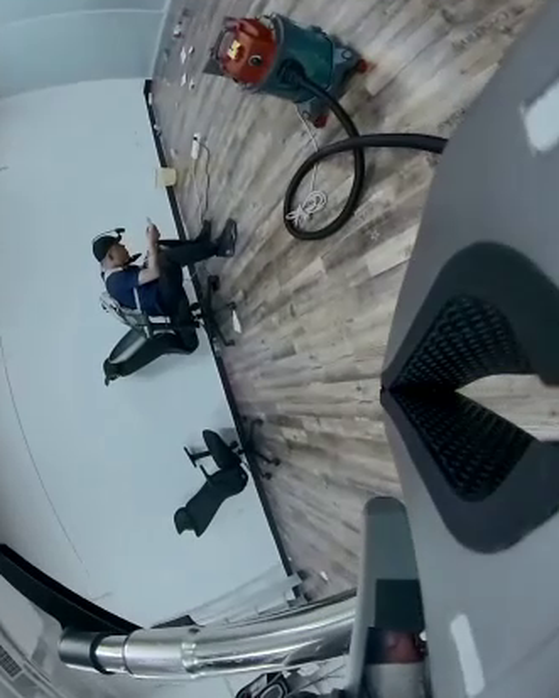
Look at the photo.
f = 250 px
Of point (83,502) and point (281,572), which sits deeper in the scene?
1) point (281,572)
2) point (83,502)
1)
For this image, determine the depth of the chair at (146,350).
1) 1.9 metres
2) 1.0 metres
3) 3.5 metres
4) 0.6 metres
1)
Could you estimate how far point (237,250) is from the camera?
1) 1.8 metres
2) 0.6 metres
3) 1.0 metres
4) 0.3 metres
1)
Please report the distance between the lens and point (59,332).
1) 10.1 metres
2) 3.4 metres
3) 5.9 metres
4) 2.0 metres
4)
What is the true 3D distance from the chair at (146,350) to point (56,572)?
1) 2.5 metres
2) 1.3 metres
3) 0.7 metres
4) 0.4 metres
1)
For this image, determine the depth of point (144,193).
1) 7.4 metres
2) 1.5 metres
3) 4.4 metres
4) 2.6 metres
4)
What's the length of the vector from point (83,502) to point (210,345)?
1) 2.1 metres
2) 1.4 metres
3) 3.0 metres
1)
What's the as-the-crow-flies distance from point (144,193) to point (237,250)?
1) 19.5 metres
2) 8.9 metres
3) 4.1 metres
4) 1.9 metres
4)
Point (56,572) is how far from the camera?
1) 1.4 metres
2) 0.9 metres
1)
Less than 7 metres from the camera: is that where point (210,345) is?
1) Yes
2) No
1)
